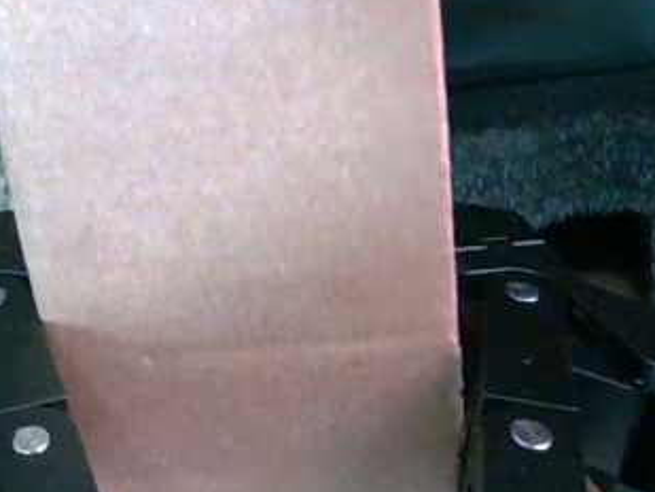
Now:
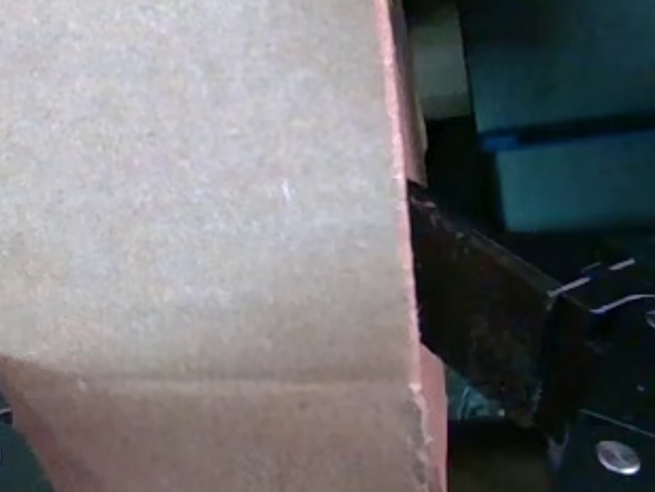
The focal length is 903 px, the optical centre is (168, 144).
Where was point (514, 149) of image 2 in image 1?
hidden
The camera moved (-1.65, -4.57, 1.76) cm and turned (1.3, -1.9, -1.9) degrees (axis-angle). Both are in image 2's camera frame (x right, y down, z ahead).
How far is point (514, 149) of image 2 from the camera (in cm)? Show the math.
Match in image 1: hidden, so can't triangulate
Depth: about 38.8 cm
